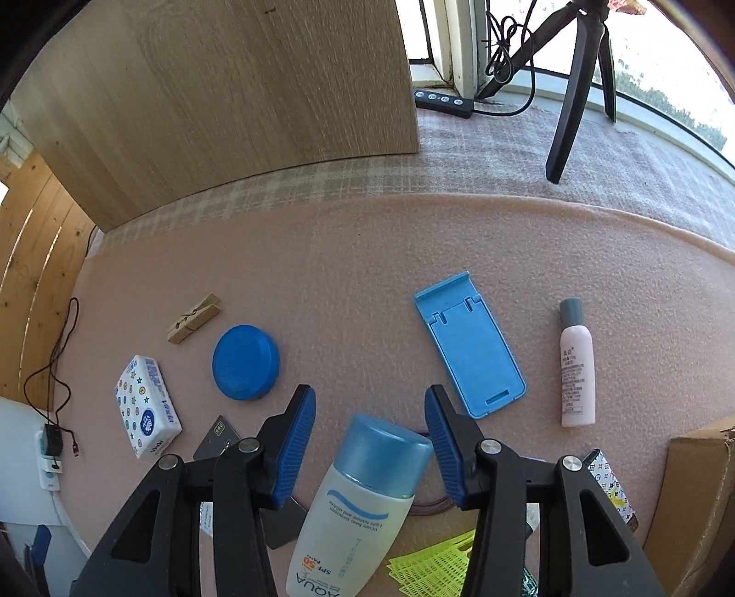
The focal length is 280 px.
Which has the larger depth value, point column 316, row 225 or the phone stand @ column 469, row 349?
Point column 316, row 225 sits farther back.
what depth is point column 435, row 407 at
Estimated at 3.9 in.
Does point column 402, row 548 lie beyond 3 in of the camera? Return a boolean.
True
From where the camera stands, is point column 572, row 246 or point column 418, row 521 closer?
That's point column 418, row 521.
Give me the range from the camera to point column 285, row 548.
I'd say 5.2 in.
How far is point column 326, row 388 from me, looking through this camera?
It's 6.3 in away.
